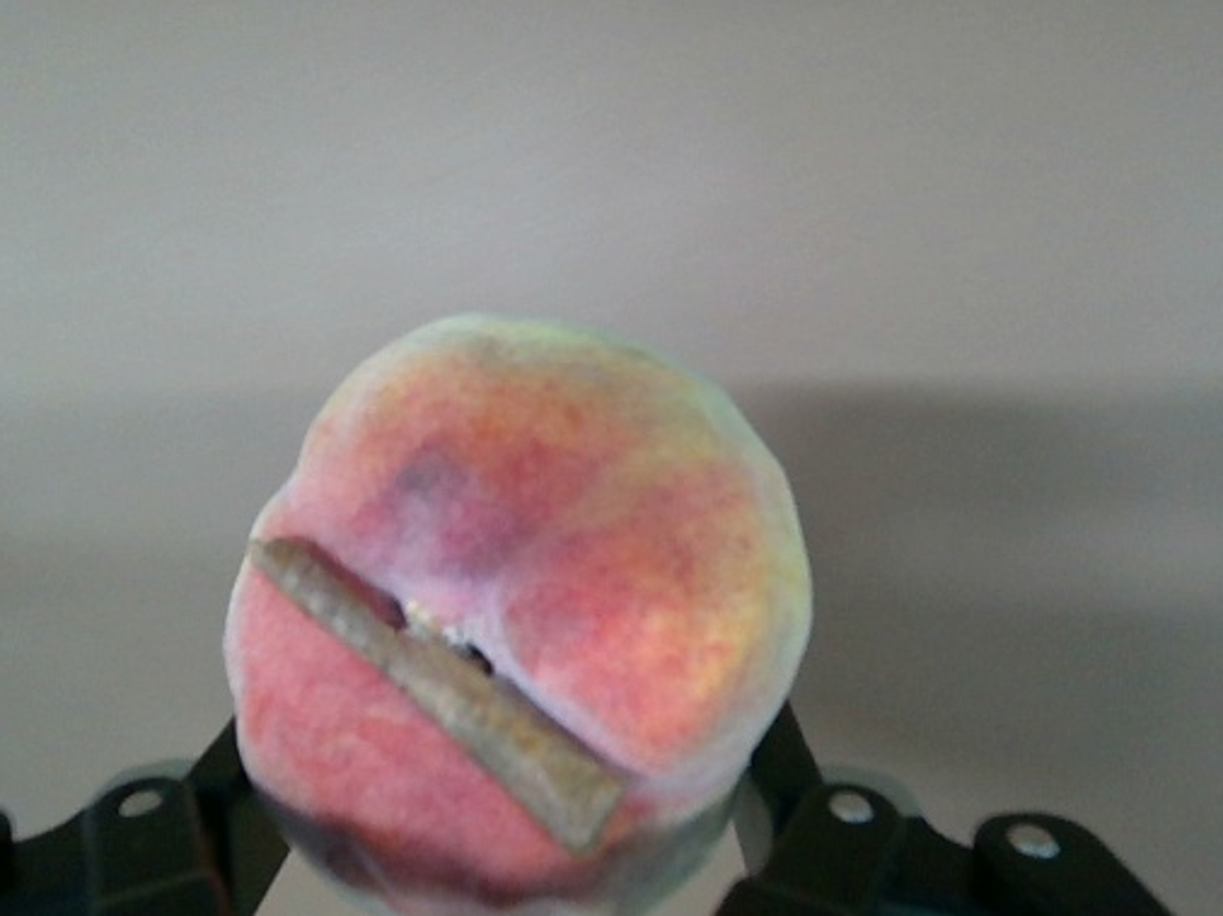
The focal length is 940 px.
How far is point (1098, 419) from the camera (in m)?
0.247
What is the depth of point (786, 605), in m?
0.109
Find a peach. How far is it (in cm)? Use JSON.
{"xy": [520, 612], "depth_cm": 10.4}
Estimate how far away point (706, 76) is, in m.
0.264
